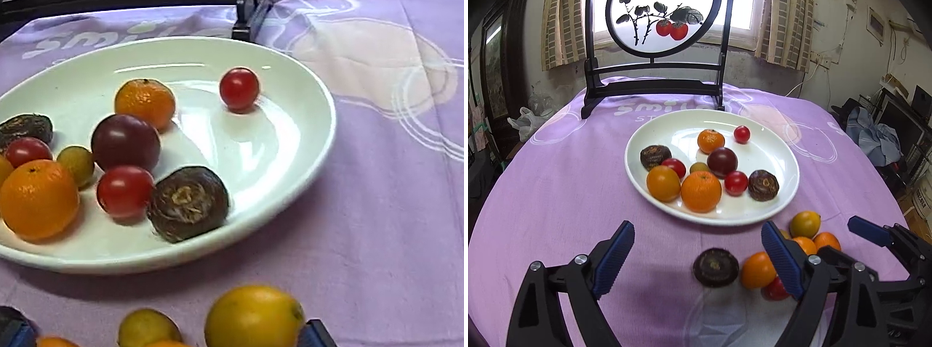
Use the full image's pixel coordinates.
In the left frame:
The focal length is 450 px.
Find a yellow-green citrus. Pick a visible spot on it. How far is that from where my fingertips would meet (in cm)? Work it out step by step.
Where the fingertips would meet: pixel (171, 335), depth ~ 12.9 cm
Yellow-green citrus: pixel (254, 328), depth ~ 16.4 cm
Ahead = object depth - fingertip depth = 16.4 - 12.9 = 3.5 cm
Right of the fingertips ~ 3.1 cm
Down from the fingertips ~ 0.8 cm
Straight-line distance = sqrt(ahead**2 + right**2 + down**2) = sqrt(3.5**2 + 3.1**2 + 0.8**2) = 4.7 cm
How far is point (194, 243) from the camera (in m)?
0.189
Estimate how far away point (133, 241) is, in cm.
23.7
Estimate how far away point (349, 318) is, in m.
0.190
